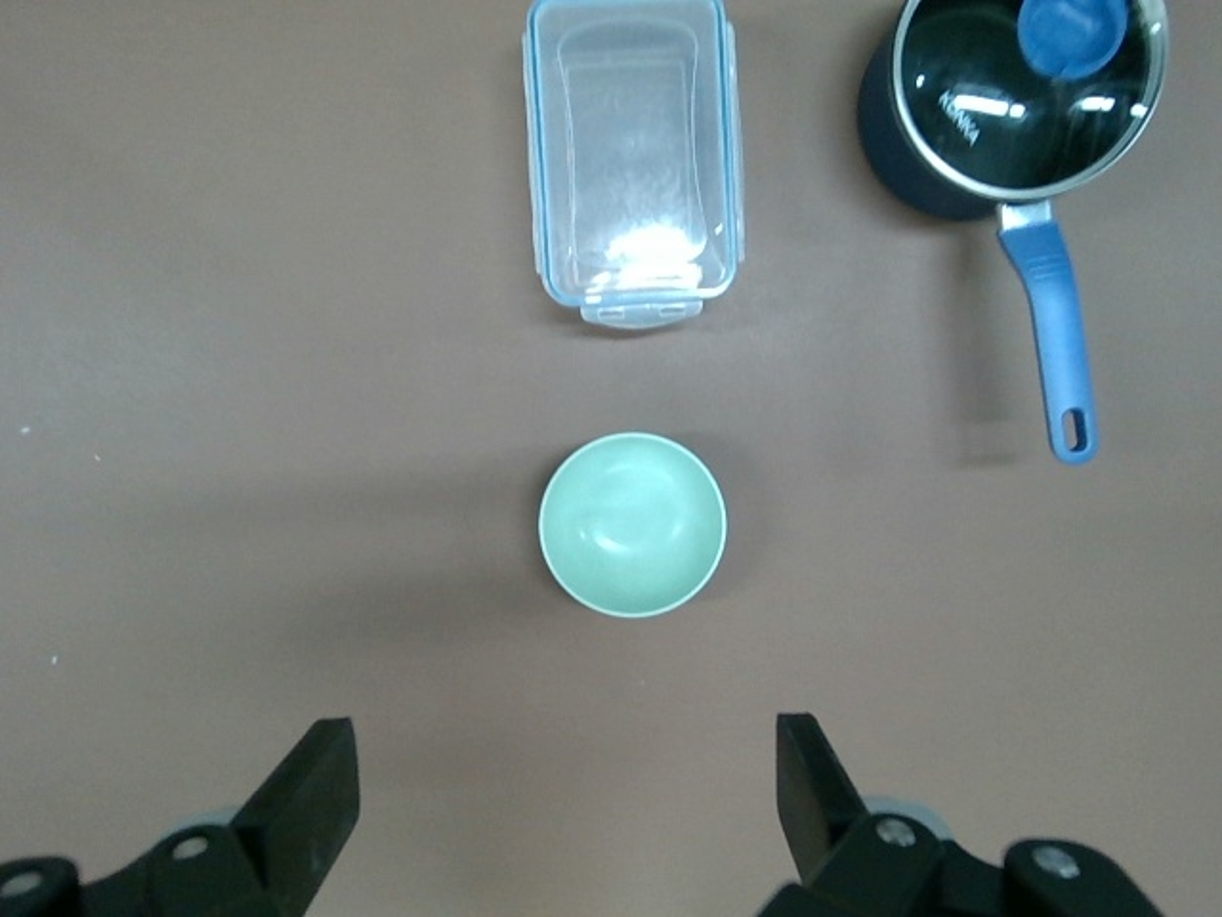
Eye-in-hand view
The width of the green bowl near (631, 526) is 0.137 metres.
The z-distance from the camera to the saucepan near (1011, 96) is 0.486 metres.
